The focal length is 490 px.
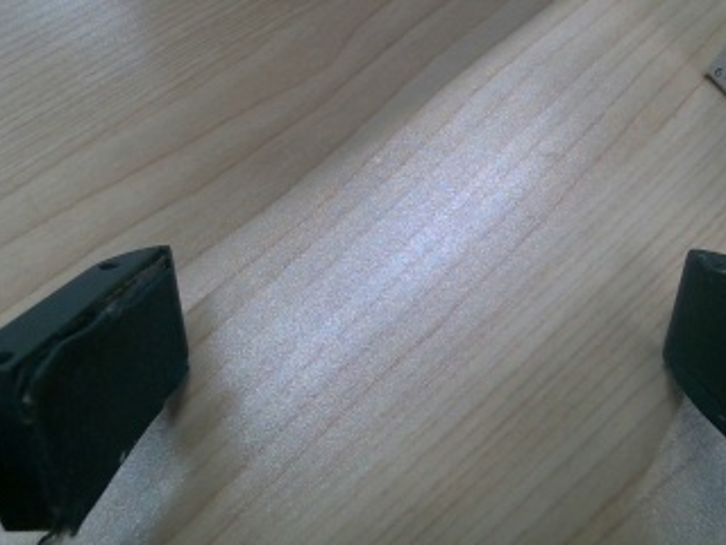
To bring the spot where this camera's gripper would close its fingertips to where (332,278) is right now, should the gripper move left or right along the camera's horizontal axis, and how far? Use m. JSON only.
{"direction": "left", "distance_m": 0.018}

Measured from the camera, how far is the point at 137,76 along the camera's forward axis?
0.127 m

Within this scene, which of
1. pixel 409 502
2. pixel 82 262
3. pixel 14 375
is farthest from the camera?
pixel 82 262

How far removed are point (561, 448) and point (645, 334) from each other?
3.0 centimetres

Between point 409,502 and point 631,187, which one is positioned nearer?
point 409,502

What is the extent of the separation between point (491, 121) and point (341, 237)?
0.155ft

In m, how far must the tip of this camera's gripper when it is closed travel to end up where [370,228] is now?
0.011

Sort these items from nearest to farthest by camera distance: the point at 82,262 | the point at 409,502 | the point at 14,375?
1. the point at 14,375
2. the point at 409,502
3. the point at 82,262

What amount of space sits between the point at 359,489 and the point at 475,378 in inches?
1.17

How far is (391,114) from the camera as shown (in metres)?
0.120

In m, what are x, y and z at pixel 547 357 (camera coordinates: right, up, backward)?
(0.037, -0.017, -0.096)

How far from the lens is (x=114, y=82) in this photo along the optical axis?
0.127 m

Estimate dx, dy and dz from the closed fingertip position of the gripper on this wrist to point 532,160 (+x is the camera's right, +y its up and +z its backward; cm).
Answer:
(2.8, 2.2, -0.6)

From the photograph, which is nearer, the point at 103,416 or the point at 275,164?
the point at 103,416

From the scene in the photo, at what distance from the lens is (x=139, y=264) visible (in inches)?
3.11

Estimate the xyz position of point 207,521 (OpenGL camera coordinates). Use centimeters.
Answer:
(-2.7, -4.4, -8.8)

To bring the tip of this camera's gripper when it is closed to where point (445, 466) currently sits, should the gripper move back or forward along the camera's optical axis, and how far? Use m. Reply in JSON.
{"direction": "back", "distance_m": 0.018}

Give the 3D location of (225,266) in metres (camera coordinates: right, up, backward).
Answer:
(-0.029, 0.001, -0.106)

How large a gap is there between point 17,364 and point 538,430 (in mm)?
81

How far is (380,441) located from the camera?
0.091m

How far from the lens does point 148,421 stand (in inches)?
3.09

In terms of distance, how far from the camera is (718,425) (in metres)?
0.073

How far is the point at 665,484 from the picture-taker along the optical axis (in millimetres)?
86

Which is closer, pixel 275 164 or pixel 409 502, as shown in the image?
pixel 409 502

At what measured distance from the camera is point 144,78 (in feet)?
0.416

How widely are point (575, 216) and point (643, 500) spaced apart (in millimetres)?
58
